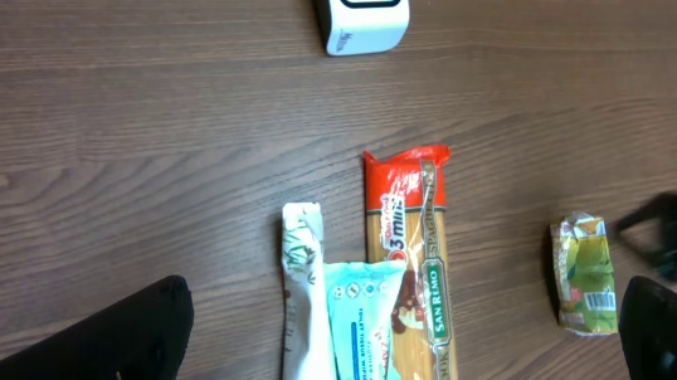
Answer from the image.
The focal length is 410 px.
Which side of the green tea packet @ (583, 267) would you tap to send it toward the middle of the picture, left or right?
[A] right [B] left
Answer: [A]
To help a person at the camera spot the teal wipes pack, should I tell them it's right or left of the green tea packet @ (583, 267)?
[A] left [B] right
Answer: [A]
